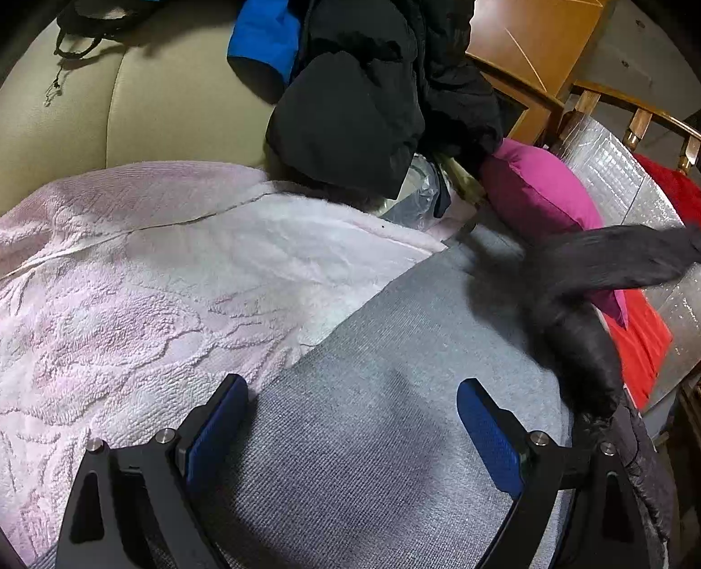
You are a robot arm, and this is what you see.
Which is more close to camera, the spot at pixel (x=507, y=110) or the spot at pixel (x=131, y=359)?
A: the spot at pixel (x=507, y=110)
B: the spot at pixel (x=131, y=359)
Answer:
B: the spot at pixel (x=131, y=359)
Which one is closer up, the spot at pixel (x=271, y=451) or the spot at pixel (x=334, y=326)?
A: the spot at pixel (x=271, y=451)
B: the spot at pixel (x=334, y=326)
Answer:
A: the spot at pixel (x=271, y=451)
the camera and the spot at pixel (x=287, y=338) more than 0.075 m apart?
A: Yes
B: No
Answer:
A: Yes
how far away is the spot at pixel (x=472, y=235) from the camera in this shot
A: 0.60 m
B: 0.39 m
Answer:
B: 0.39 m
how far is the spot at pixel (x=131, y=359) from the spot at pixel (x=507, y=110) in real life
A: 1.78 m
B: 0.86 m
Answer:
B: 0.86 m
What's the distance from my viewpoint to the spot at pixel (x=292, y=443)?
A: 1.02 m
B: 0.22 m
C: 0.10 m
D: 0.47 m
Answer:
C: 0.10 m
